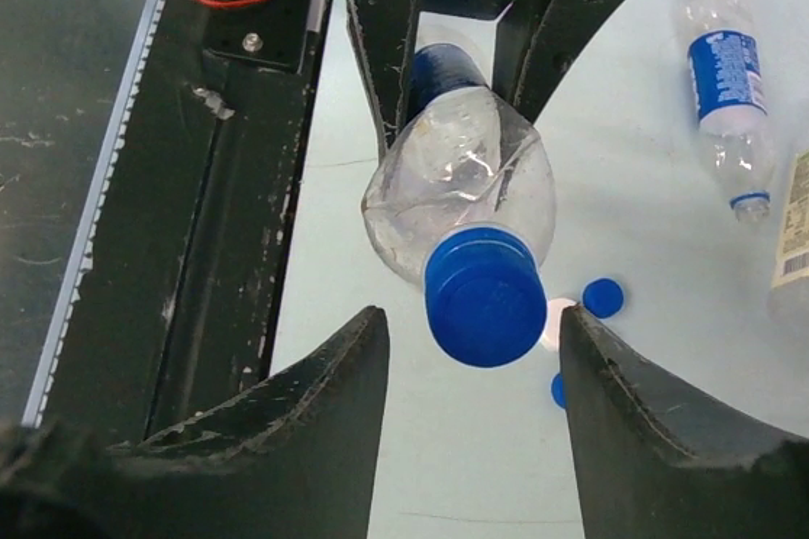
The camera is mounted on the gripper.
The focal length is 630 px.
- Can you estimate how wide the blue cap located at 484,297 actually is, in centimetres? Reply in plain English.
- In reality, the blue cap located at 484,297 is 2.8 centimetres wide.
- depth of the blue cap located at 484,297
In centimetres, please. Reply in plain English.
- The blue cap located at 484,297 has a depth from the camera of 14.6 centimetres.
